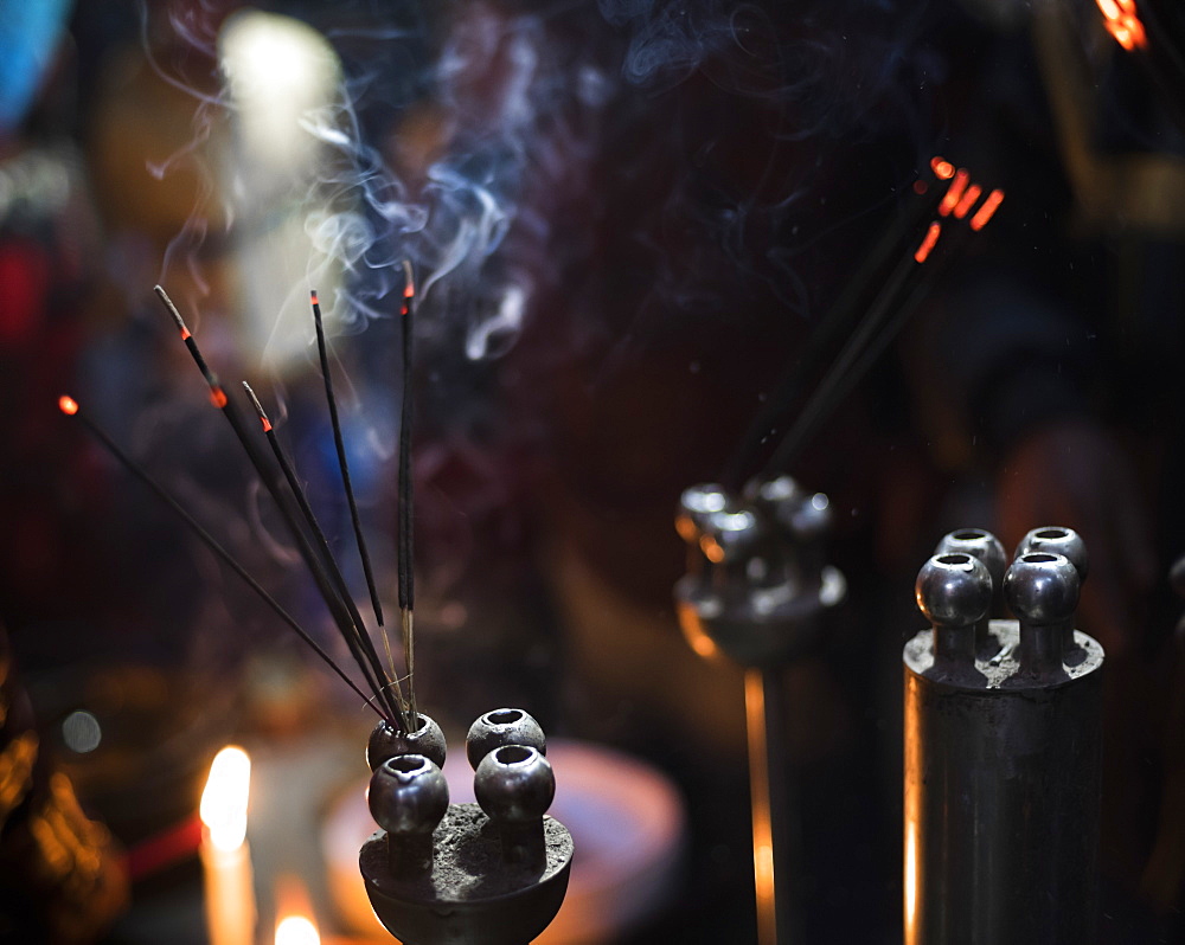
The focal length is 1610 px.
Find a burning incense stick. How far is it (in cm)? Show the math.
Position in the image: (405, 497)
Opposite edges: (405, 259), (412, 725)
Apparent size = sqrt((412 - 405)^2 + (725 - 259)^2) = 466 px
True size ≈ 16.3 cm
Distance from the camera = focal length * true size / apparent size = 1610 * 16.3 / 466 = 56.3 cm
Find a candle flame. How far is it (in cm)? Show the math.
Position in the image: (226, 798)
Opposite edges: (222, 849), (231, 745)
Apparent size = sqrt((231 - 222)^2 + (849 - 745)^2) = 104 px
True size ≈ 4.5 cm
Distance from the camera = focal length * true size / apparent size = 1610 * 4.5 / 104 = 69.7 cm
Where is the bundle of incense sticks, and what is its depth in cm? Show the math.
Position in the image: (311, 526)
Opposite edges: (161, 288), (417, 728)
Apparent size = sqrt((417 - 161)^2 + (728 - 288)^2) = 509 px
True size ≈ 17.5 cm
Distance from the camera = focal length * true size / apparent size = 1610 * 17.5 / 509 = 55.4 cm
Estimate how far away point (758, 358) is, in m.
0.877
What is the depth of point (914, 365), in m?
0.821
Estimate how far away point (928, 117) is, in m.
0.719
